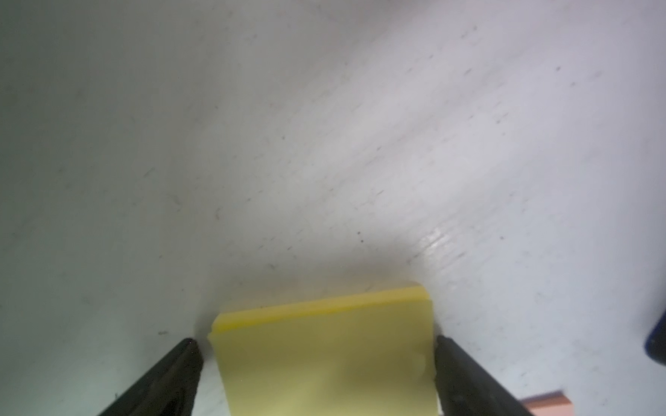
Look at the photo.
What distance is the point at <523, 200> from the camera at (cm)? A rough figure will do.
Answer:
Approx. 8 cm
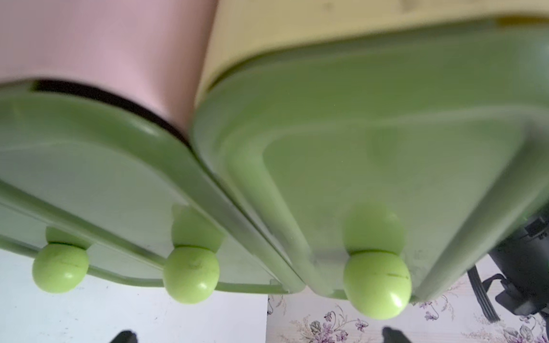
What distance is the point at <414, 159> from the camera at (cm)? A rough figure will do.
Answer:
Approx. 6 cm
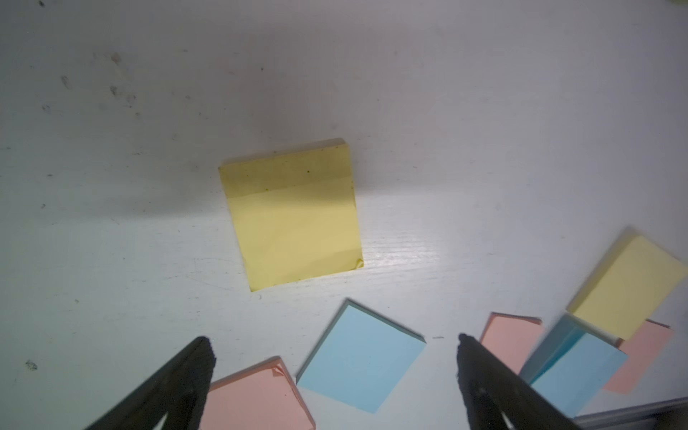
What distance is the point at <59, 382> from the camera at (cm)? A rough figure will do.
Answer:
Approx. 17 cm
